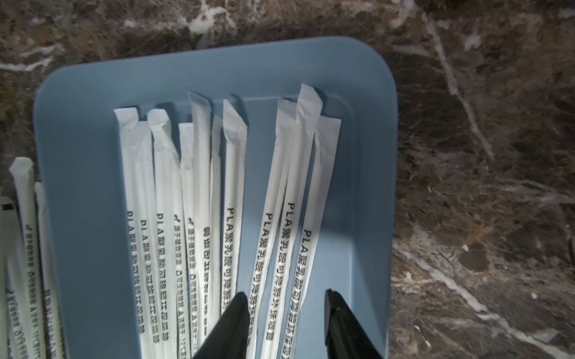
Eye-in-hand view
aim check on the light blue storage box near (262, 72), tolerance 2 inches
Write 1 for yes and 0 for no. 0
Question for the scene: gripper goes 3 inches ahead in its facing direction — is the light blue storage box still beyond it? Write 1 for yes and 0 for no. 0
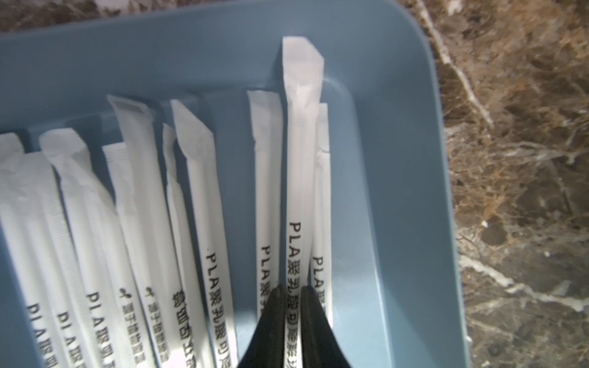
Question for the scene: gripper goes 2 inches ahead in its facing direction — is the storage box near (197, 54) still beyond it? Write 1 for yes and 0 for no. 0
